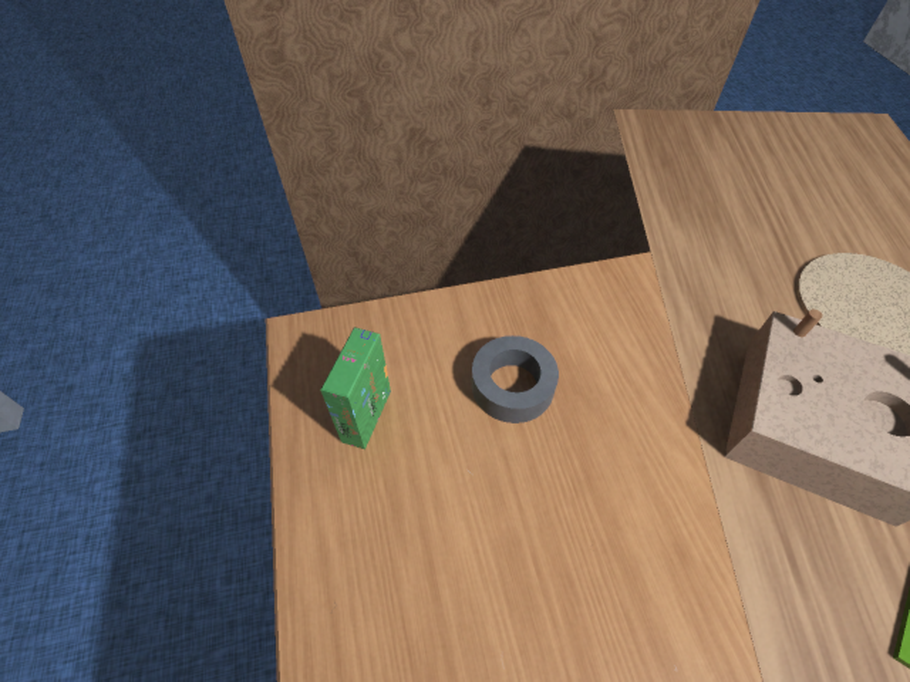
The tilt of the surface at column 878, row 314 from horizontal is 0°.
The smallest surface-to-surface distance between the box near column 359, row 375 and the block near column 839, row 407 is 20.8 cm.
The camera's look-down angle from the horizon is 54°.
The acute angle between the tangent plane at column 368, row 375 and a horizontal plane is 90°.
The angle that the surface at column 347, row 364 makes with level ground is 0°.
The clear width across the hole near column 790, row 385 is 1.4 cm.
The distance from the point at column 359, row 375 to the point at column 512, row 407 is 9.6 cm.
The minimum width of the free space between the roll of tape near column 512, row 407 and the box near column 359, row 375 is 5.2 cm.
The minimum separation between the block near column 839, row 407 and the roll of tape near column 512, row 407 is 10.6 cm.
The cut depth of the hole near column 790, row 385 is 0.5 cm.
